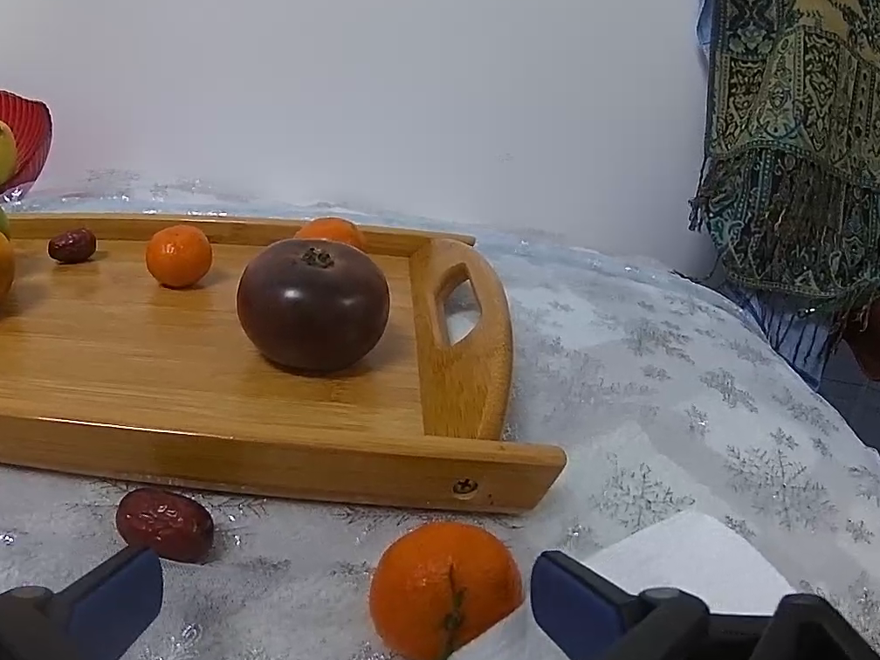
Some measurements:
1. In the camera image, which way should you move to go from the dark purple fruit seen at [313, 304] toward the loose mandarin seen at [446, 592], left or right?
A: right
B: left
A
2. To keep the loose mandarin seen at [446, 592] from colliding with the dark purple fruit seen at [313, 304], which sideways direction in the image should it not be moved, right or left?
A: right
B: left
B
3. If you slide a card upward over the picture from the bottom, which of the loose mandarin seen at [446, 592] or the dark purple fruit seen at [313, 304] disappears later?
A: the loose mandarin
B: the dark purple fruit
B
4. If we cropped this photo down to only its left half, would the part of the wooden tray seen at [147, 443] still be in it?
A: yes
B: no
A
